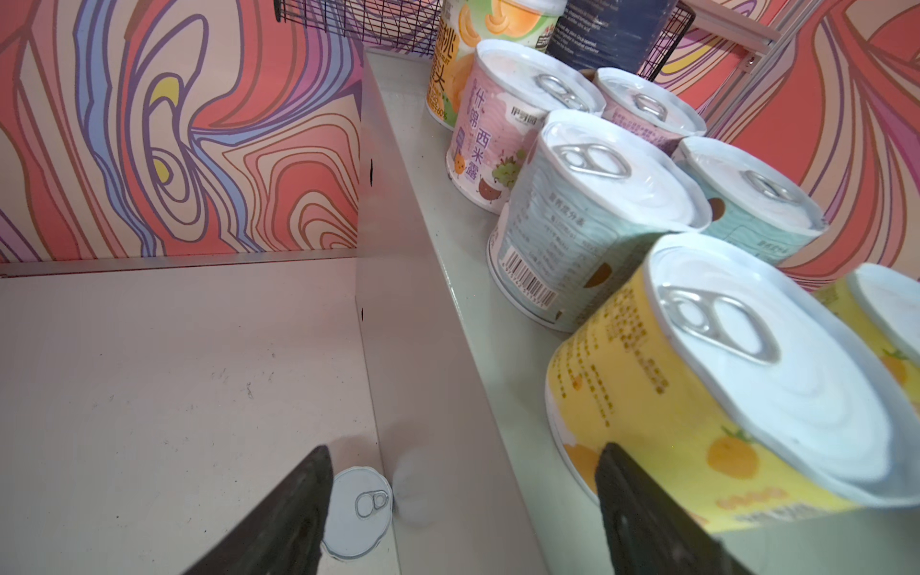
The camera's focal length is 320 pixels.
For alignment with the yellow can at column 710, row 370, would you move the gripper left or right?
right
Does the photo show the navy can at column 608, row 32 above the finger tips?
Yep
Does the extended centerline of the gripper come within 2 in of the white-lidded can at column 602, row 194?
Nope
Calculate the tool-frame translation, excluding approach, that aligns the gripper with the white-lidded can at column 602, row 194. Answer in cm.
4.7 right, then 6.4 up
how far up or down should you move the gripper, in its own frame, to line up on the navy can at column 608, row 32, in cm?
13.0 up
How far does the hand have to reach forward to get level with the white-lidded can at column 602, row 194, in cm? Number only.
4.6
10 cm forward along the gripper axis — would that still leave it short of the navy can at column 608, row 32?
Yep
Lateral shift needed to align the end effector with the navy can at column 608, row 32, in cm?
9.9 right
